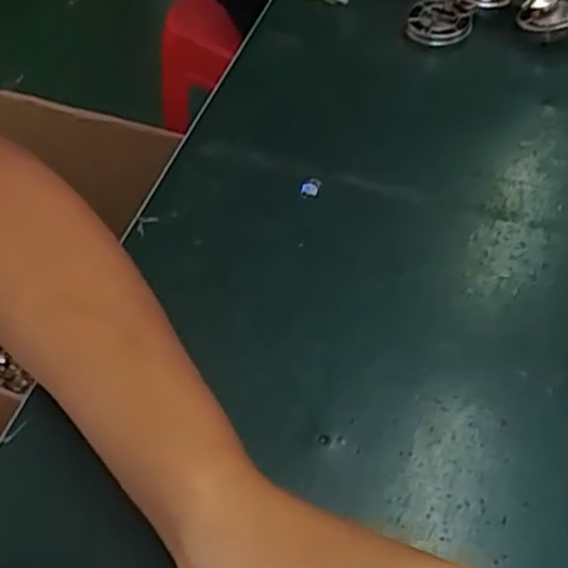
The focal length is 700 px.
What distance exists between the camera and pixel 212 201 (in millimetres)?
377

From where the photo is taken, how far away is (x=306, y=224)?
0.367m

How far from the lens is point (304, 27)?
1.554ft

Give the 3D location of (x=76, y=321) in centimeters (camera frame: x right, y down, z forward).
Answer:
(-8.1, 1.5, 26.7)

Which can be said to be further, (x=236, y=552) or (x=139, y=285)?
(x=139, y=285)

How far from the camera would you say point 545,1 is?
45.3cm

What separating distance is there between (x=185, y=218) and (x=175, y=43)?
0.696 meters

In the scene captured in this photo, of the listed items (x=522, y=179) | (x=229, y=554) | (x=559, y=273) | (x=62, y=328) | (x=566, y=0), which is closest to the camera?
(x=229, y=554)

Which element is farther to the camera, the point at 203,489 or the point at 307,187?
the point at 307,187

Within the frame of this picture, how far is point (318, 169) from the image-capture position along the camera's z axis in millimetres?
391

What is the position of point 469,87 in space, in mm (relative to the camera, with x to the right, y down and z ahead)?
(109, -116, 437)

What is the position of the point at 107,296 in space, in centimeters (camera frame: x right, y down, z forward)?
(-6.9, 0.6, 27.0)

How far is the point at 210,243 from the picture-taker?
1.203 ft

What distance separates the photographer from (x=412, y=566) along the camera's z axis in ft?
0.611

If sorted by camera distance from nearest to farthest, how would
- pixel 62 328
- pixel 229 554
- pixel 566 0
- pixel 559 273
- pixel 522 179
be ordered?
pixel 229 554 < pixel 62 328 < pixel 559 273 < pixel 522 179 < pixel 566 0

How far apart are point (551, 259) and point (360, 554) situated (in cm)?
21.0

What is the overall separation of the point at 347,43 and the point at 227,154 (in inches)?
5.11

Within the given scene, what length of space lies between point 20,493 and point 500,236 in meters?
0.257

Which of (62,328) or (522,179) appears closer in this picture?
(62,328)

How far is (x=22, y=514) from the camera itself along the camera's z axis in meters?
0.284

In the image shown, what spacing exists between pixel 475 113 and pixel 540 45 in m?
0.060

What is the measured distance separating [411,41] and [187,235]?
0.197 m

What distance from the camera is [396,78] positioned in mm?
449
